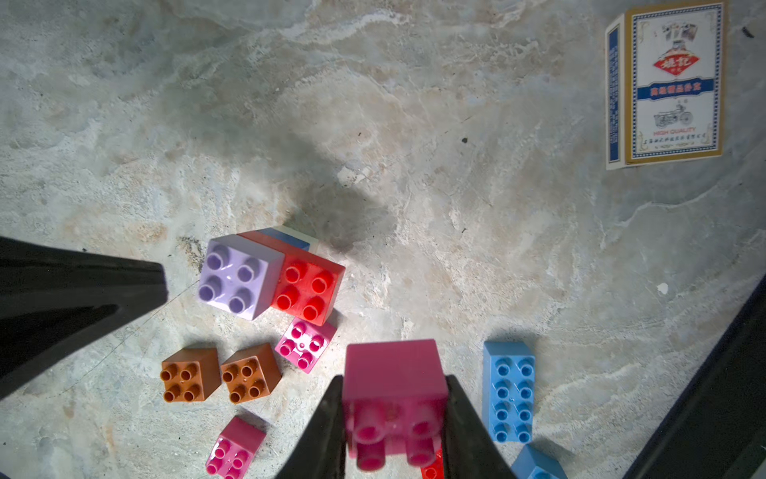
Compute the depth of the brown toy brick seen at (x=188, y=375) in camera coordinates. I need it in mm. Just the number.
206
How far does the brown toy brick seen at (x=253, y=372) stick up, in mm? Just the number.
24
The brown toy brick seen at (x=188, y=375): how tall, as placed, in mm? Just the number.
23
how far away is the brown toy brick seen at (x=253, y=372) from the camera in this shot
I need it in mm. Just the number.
200
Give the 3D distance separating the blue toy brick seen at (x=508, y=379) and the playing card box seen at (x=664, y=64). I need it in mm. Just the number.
213
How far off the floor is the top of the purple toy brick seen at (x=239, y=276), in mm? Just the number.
80
